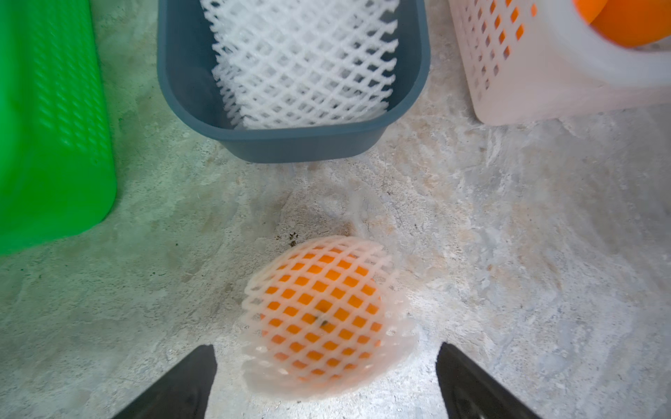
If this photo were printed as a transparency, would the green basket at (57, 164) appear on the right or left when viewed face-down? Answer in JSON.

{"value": "right"}

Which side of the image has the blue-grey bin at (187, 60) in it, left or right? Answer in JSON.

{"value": "left"}

